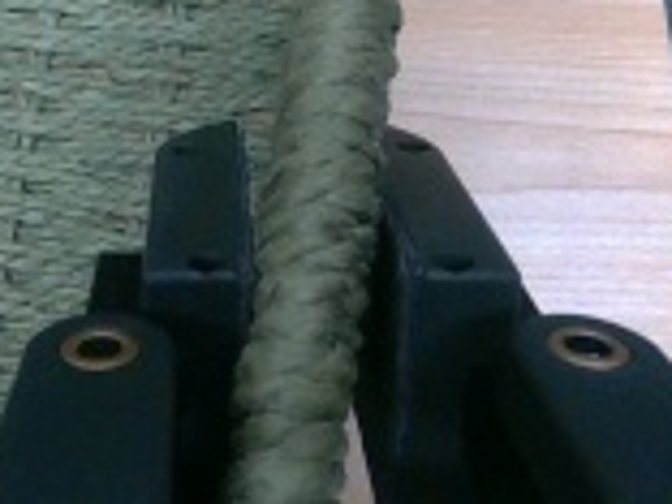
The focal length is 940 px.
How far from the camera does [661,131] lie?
207mm

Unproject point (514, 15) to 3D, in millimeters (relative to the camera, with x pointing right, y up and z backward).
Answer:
(39, 54, -215)

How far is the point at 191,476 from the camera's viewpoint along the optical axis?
0.259ft

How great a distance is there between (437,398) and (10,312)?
118 millimetres

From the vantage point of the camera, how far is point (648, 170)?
0.667 ft

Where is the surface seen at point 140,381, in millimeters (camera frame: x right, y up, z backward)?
(-14, -9, -68)

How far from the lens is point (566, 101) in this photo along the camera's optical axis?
0.681ft

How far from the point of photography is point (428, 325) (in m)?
0.080

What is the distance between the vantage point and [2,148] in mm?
190

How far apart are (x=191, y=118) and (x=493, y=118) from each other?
6.4 centimetres

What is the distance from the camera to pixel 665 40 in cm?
21.5

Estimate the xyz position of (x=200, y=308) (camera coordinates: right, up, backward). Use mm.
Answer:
(-11, -5, -78)

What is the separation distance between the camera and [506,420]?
0.246ft

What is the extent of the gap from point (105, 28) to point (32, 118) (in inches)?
1.06

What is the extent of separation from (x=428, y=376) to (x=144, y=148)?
0.407 ft

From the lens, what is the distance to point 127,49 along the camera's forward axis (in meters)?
0.199

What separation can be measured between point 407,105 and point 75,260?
78 mm

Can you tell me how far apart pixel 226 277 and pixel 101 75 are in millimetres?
133
